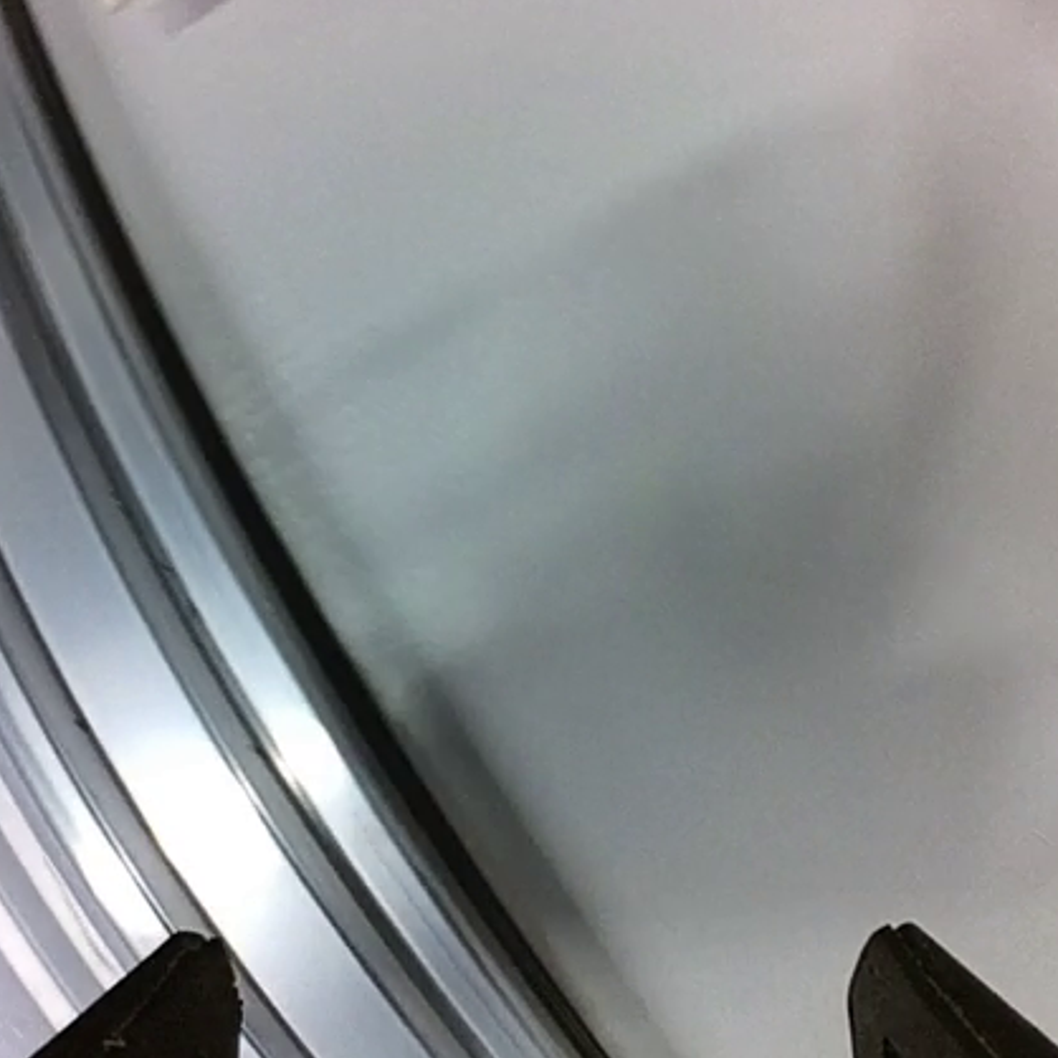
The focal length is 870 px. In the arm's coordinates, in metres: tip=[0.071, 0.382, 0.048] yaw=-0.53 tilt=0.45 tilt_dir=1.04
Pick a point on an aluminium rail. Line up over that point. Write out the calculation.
Aluminium rail: at (39, 669)
Where the gripper would land: (546, 838)
Offset right in the picture ≈ -0.090 m
Offset up in the picture ≈ 0.031 m
Picture right, in the arm's axes = (cos(yaw), sin(yaw)) = (cos(-0.53), sin(-0.53)) = (0.863, -0.506)
Picture up, in the arm's axes = (-sin(yaw), cos(yaw)) = (0.506, 0.863)
Move = offset right × picture right + offset up × picture up = -0.090 × (0.863, -0.506) + 0.031 × (0.506, 0.863) = (-0.062, 0.072) m
New position = tip + move = (0.071, 0.382) + (-0.062, 0.072) = (0.009, 0.454) m
Distance to move = √((-0.062)² + 0.072²) = 0.095 m
Already lined up (within 0.02 m)? 0.095 ≥ 0.02, so no
